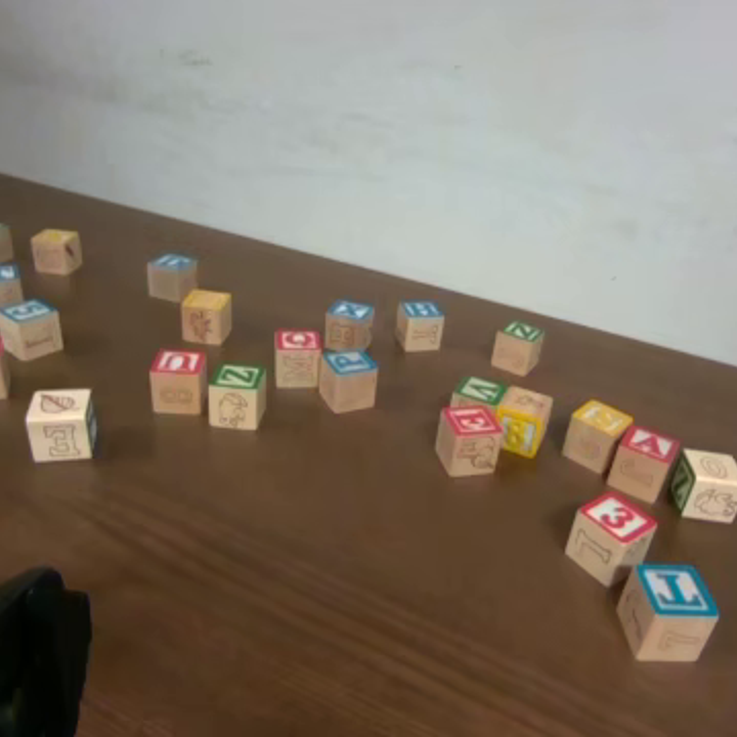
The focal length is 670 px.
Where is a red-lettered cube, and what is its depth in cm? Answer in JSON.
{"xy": [467, 428], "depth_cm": 39.3}
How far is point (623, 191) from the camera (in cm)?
56.0
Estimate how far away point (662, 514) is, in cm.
39.1
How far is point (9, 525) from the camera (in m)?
0.328
